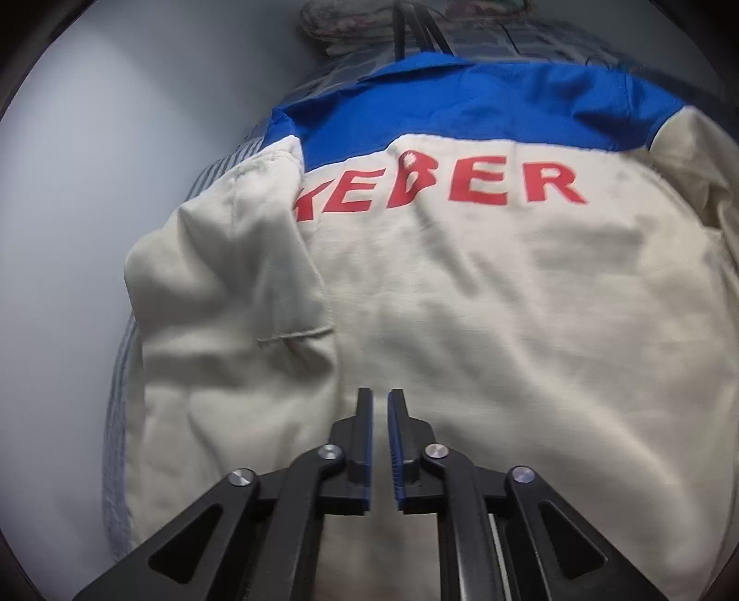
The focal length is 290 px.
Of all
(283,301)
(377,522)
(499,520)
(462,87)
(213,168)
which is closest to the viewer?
(499,520)

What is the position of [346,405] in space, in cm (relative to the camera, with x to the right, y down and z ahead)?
(-1.3, 4.4, 13.7)

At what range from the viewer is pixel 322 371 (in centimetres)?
14.4

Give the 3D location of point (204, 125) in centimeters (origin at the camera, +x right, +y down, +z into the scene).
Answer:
(-35.1, -40.2, 41.6)

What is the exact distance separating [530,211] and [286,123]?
12.33 inches

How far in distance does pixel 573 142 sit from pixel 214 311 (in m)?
0.317

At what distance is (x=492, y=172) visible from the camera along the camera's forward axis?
0.547 ft

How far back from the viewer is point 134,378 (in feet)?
0.653

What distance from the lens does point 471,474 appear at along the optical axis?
0.066m

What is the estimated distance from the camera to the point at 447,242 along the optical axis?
15.0 centimetres

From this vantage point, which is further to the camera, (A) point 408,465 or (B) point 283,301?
(B) point 283,301

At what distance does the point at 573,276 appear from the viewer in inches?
4.54

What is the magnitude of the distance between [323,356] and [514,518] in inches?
4.47

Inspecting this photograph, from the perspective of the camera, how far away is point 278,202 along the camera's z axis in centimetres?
15.9

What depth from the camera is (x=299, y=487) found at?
62 mm

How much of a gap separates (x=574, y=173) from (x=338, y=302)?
0.188 m

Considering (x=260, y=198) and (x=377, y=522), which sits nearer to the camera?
(x=377, y=522)

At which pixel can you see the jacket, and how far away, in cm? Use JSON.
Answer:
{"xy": [485, 300], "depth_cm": 12.6}
